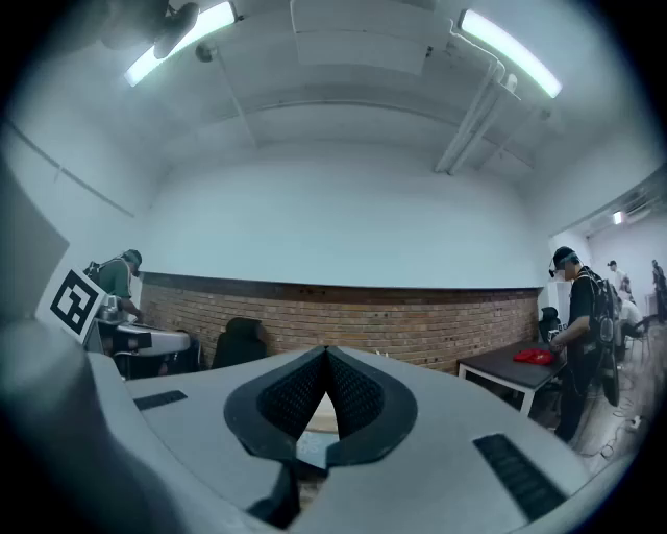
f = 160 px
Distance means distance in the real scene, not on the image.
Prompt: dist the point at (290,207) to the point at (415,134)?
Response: It comes to 1.72m.

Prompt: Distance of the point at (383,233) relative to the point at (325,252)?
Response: approx 0.52m

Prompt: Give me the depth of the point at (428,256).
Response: It's 1.25m away.

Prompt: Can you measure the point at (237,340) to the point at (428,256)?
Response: The distance is about 1.75m.

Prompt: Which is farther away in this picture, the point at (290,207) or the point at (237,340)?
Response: The point at (290,207), I'd say.

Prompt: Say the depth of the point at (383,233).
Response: Around 1.30m.

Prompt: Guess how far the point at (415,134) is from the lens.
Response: Maybe 1.42m.

